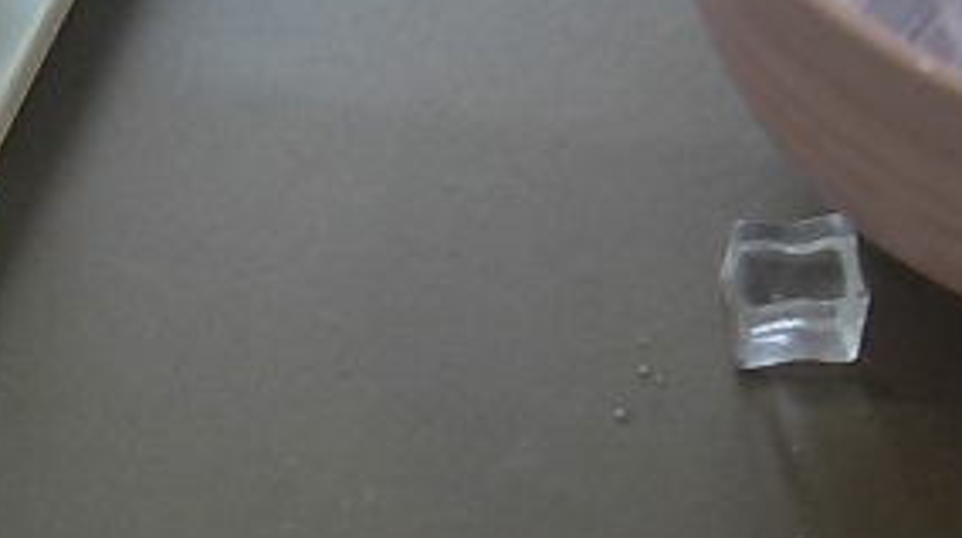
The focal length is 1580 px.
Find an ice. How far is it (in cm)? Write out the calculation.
Pixel: (790, 279)
Edge pixels: (723, 294), (865, 287)
Apparent size = √((865 − 723)² + (294 − 287)²) = 142 px
True size ≈ 2.8 cm
Depth = focal length × true size / apparent size = 1580 × 2.8 / 142 = 31.2 cm
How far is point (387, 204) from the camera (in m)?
0.325
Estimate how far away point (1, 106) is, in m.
0.332
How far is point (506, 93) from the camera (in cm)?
34.1
